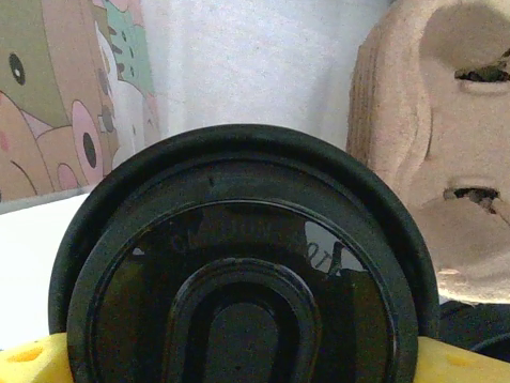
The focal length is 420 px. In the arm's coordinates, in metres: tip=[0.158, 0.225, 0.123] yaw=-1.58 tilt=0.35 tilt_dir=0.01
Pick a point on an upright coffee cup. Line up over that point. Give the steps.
Upright coffee cup: pixel (245, 316)
Spot straight below the gripper: (243, 359)
Gap right in the picture: about 0.000 m
Gap up in the picture: about 0.015 m
Picture right, in the arm's axes = (cos(yaw), sin(yaw)) = (cos(-1.58), sin(-1.58)) = (-0.009, -1.000)
Picture up, in the arm's axes = (-sin(yaw), cos(yaw)) = (1.000, -0.009)
Move = gap right * picture right + gap up * picture up = 0.000 * (-0.009, -1.000) + 0.015 * (1.000, -0.009) = (0.015, 0.000) m
Target = tip + move = (0.158, 0.225) + (0.015, 0.000) = (0.173, 0.225) m
Distance to move = sqrt(0.015^2 + 0.000^2) = 0.015 m
Already lined up (within 0.02 m)? 0.015 < 0.02, so yes
